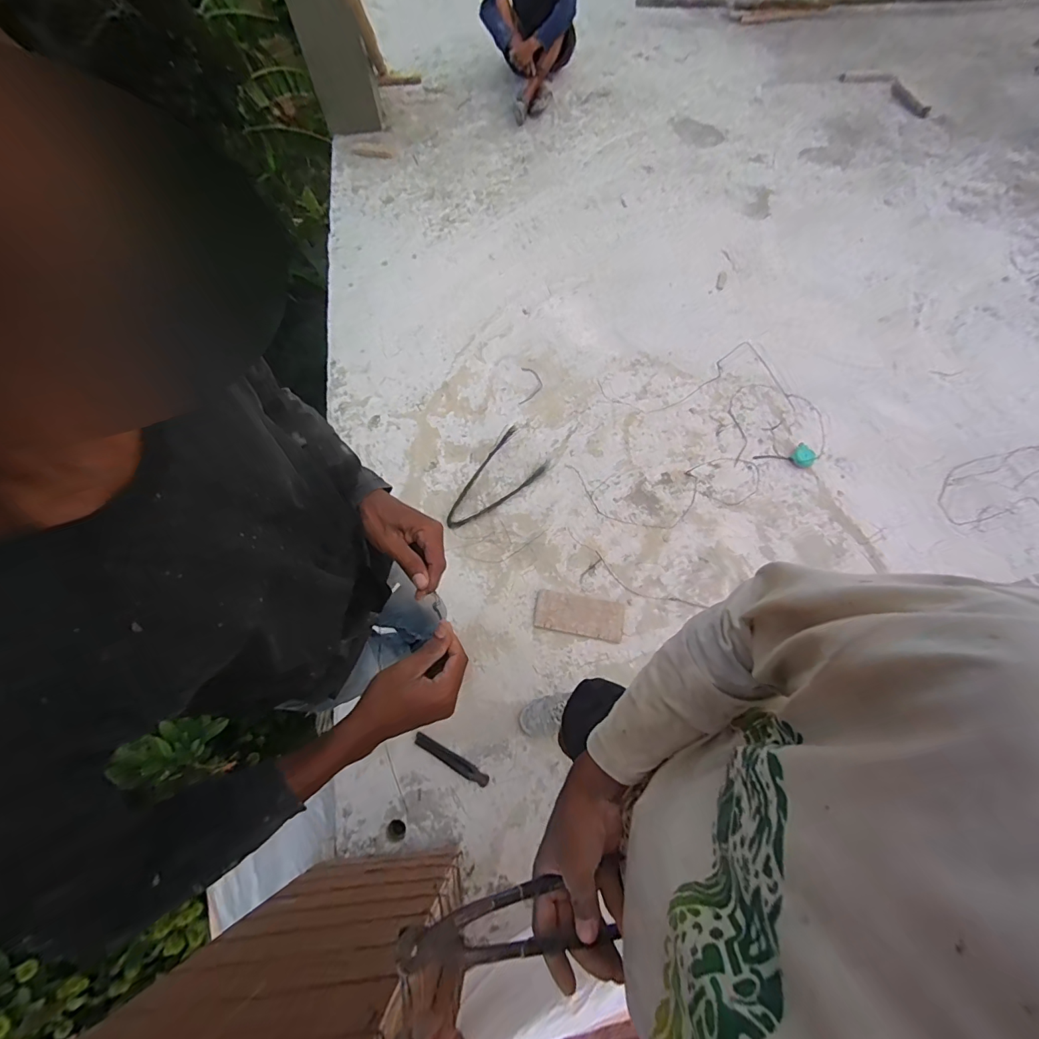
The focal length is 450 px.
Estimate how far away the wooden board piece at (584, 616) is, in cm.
152.8
